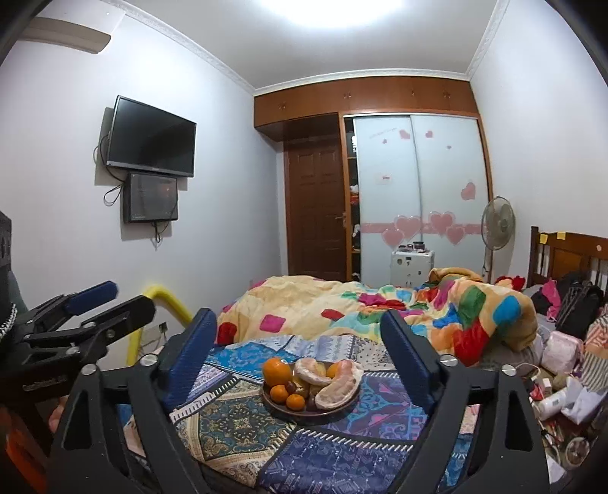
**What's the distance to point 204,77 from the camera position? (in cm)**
~156.0 centimetres.

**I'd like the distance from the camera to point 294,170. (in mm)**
~3026 millimetres.

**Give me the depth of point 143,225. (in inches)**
~48.2 inches.

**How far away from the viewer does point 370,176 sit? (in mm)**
~2162 millimetres.

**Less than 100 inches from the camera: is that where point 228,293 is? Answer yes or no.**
Yes.

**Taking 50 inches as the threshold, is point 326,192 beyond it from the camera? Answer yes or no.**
Yes.

